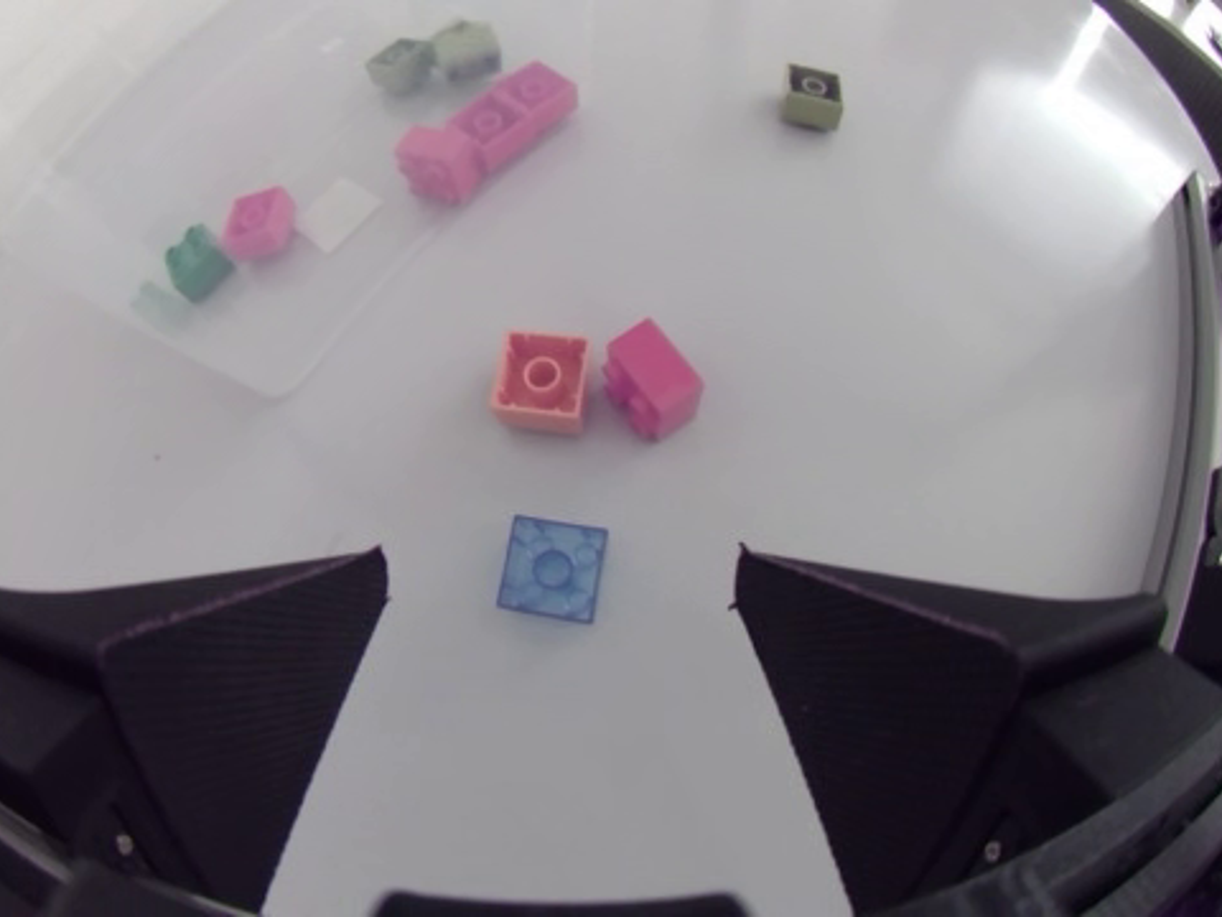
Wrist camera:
Quick one: is the translucent blue brick at (558, 548) under 2.1cm wide?
Options: Yes | No
-> No
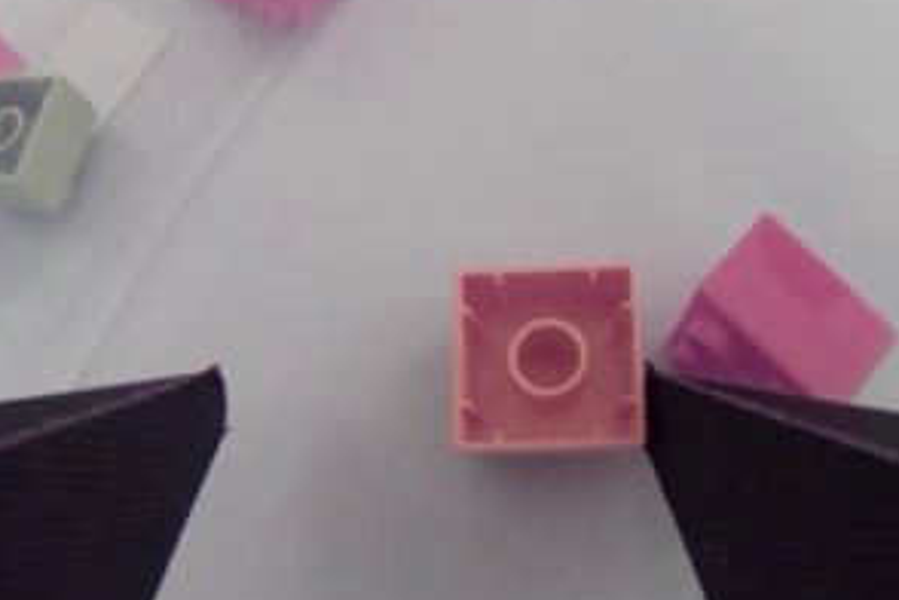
Quick one: is the pink square brick at (542, 319) under 5cm wide?
Options: No | Yes
-> Yes
